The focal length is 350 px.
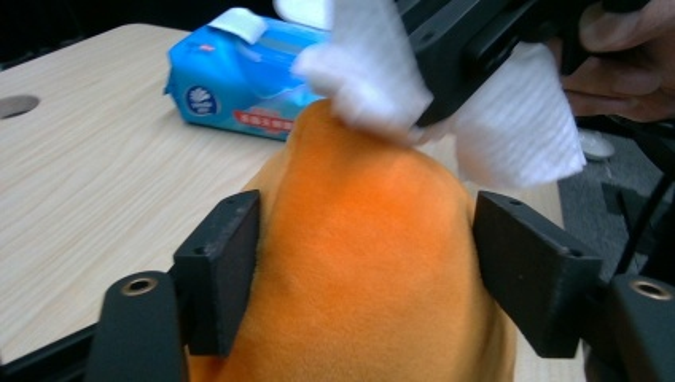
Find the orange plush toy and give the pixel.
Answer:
(366, 239)

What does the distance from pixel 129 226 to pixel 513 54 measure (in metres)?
0.248

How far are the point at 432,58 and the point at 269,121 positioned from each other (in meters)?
0.230

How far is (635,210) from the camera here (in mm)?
1131

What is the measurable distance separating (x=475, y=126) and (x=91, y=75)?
45.4cm

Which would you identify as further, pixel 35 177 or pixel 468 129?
pixel 35 177

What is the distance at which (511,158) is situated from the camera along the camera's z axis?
0.111 meters

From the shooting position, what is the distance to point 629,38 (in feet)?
0.351

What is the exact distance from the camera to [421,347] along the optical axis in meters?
0.066

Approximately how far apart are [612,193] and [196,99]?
1409 millimetres

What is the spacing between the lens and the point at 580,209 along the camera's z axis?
3.742 ft

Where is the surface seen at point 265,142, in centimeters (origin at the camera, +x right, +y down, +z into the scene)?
(-6.6, -4.4, 31.4)

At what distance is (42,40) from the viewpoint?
161.1 centimetres

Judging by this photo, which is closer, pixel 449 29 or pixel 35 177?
pixel 449 29

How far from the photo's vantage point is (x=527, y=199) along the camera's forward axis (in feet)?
0.896

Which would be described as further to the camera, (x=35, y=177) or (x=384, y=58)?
(x=35, y=177)

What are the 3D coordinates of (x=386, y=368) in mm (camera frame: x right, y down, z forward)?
(9, 33, 64)

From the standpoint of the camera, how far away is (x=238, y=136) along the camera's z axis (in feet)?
1.047
